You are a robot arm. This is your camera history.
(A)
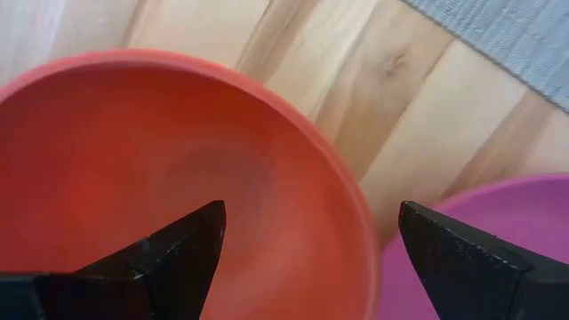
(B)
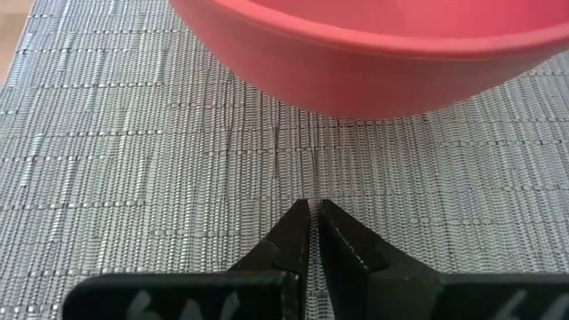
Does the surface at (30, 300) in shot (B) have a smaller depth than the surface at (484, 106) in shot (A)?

yes

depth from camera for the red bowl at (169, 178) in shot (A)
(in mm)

151 millimeters

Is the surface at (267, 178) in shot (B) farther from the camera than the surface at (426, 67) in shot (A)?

no

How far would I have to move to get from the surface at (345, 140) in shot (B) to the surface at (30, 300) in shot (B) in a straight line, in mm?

129 millimeters

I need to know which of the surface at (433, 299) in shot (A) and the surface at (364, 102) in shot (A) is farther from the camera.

the surface at (364, 102) in shot (A)

